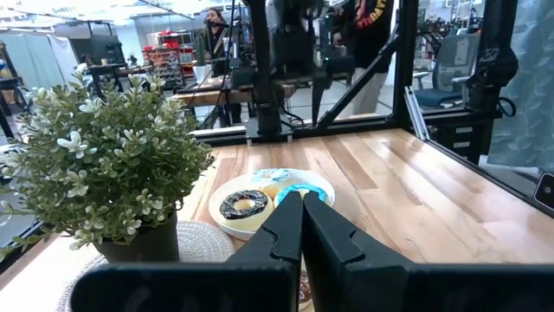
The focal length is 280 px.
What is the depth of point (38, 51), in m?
3.442
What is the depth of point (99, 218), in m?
0.211
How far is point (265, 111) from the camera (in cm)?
73.9
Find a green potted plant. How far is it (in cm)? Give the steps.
Location: (103, 165)
Edges: (75, 246), (136, 76)
Size in the image = √((136 - 75)² + (246 - 76)²) = 181 px
Real size ≈ 14.9 cm
Distance = focal length · real size / size in the image = 280 · 14.9 / 181 = 23.0 cm
